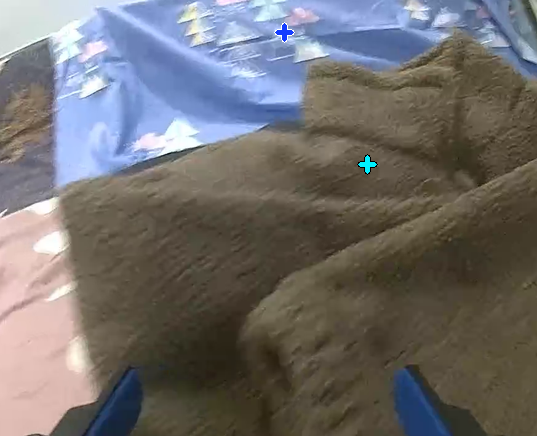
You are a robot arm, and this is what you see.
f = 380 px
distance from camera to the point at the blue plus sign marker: 90.2 cm.
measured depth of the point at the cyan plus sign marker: 24.3 cm.
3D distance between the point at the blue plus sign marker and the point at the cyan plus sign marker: 79.7 cm.
